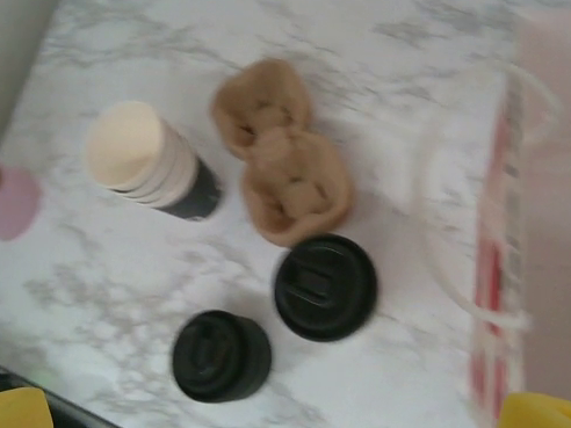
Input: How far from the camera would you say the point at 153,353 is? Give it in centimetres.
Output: Maybe 52.5 centimetres.
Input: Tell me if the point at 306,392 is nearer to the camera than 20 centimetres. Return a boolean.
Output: false
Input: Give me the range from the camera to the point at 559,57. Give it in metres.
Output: 0.221 metres.
